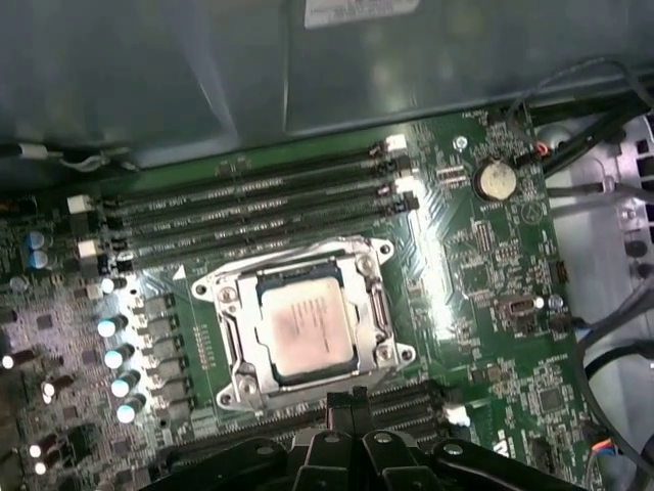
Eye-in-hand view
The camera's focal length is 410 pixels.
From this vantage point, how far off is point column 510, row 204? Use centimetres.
21.8

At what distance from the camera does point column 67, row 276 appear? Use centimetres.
19.3

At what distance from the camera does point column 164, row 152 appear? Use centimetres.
19.1

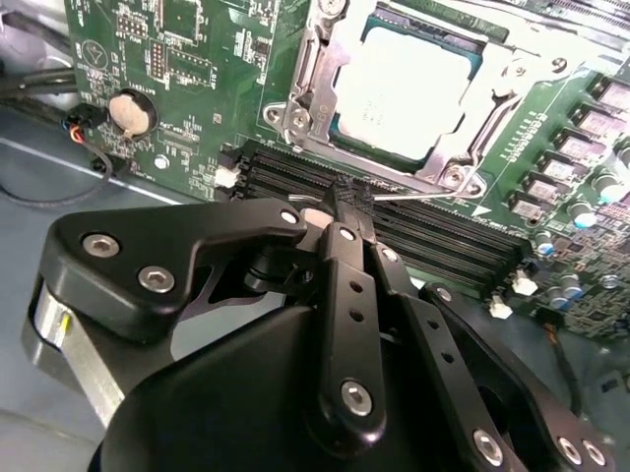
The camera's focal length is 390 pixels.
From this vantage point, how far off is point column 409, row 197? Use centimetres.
17.9

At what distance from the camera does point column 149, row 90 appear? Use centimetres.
17.8

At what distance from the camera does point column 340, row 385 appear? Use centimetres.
6.3

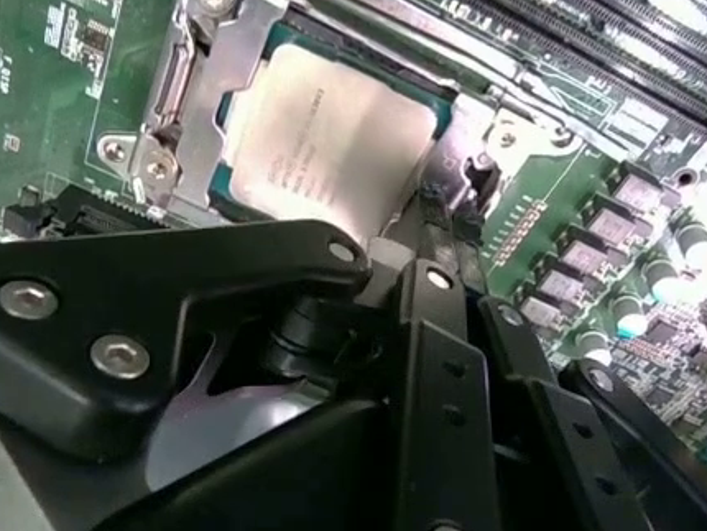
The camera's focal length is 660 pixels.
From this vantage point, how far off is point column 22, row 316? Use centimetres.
7.1

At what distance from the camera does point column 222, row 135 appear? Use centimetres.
15.3

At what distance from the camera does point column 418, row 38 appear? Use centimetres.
13.8

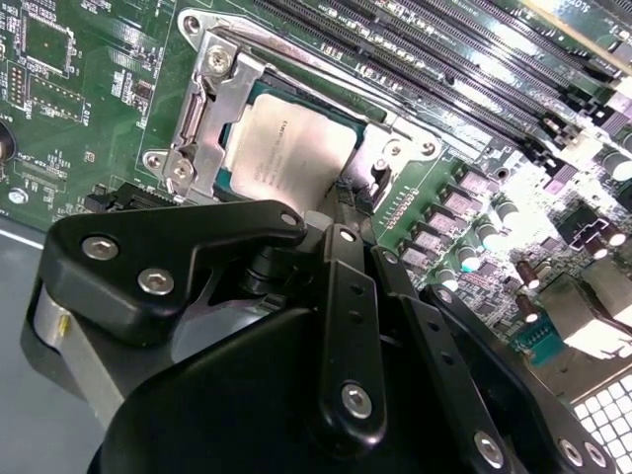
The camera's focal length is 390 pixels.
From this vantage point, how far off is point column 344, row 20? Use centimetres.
12.4

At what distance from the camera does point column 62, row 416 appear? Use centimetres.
25.9

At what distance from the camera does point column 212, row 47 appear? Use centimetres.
12.9

